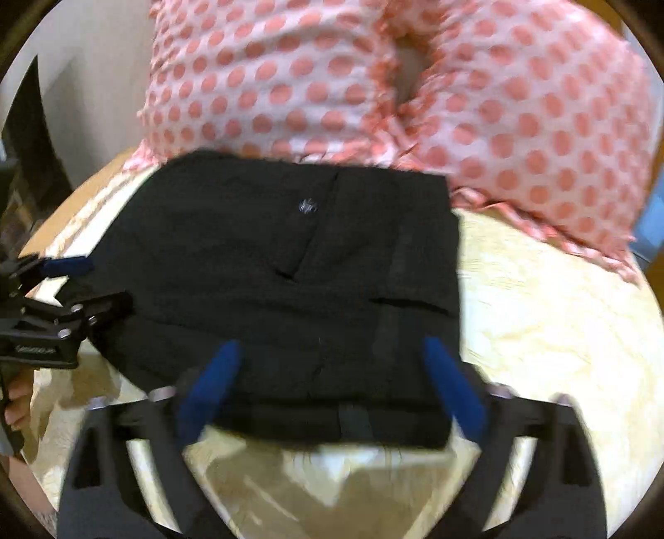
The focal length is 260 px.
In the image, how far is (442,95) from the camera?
23.0 centimetres

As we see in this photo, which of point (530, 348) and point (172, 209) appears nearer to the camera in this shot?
point (530, 348)

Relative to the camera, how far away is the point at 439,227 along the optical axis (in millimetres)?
160

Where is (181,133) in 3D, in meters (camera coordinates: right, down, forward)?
(-0.216, -0.198, 0.286)

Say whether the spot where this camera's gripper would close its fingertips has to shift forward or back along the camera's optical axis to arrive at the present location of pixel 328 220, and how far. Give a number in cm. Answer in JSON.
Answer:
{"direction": "forward", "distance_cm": 4.1}

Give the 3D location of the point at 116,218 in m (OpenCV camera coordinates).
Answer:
(-0.215, -0.051, 0.185)

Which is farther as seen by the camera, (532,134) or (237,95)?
(237,95)

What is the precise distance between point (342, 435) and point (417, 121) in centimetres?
33.3

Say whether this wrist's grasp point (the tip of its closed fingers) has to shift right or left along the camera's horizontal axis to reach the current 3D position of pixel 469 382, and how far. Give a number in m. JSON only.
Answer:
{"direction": "right", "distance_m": 0.046}

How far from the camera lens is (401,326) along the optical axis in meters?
0.121

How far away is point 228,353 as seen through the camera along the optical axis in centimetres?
9.7

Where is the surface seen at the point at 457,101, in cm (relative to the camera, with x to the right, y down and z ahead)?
(14.1, -18.8, 21.5)

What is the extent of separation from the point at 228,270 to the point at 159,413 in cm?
10.2

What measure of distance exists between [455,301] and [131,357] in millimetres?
196

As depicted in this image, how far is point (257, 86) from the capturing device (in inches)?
9.40

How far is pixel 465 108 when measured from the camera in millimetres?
211

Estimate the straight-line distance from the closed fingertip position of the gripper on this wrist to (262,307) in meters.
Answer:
0.041

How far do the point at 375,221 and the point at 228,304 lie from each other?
10.8 cm

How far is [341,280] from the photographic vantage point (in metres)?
0.143

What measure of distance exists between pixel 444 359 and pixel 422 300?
0.045 m

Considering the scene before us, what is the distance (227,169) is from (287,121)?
9.8 centimetres

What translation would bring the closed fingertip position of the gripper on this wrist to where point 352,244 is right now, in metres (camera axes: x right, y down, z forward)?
(0.012, -0.052, 0.029)

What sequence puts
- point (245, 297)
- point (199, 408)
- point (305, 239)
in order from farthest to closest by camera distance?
point (305, 239) → point (245, 297) → point (199, 408)

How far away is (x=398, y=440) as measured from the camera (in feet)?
0.305

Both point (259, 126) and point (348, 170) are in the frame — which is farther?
point (259, 126)

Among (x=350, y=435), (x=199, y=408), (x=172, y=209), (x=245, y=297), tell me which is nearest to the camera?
(x=199, y=408)

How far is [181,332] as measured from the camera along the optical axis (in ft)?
0.404
